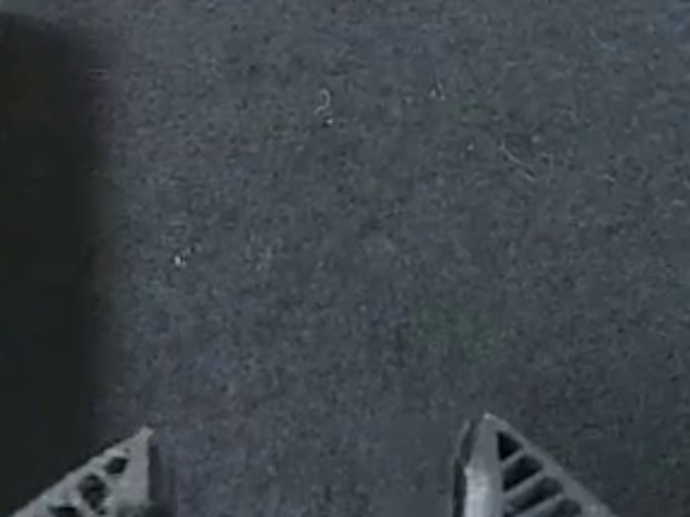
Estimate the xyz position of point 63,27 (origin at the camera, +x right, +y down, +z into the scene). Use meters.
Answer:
(-0.073, -0.060, 0.284)

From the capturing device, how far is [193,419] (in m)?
0.22

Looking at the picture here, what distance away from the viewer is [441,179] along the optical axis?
0.24 m

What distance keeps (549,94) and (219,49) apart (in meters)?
0.08

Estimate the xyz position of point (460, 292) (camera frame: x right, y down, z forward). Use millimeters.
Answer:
(24, 7, 228)

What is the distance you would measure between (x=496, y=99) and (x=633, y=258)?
0.05 meters

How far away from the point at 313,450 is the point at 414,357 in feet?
0.09

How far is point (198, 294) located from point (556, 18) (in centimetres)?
10.4

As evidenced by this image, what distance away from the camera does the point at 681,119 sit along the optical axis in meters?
0.24

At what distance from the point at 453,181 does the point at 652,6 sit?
0.202ft

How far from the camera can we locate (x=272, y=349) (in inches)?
8.98

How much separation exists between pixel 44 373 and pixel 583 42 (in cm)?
14.1

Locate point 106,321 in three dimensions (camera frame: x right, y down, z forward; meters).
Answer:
(-0.053, 0.014, 0.238)

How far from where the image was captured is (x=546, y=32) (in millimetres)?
257

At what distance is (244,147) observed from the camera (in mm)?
255

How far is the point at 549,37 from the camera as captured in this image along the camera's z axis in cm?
25.6

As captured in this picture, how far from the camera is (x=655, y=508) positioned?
0.20 meters

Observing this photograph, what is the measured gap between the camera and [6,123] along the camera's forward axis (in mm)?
271
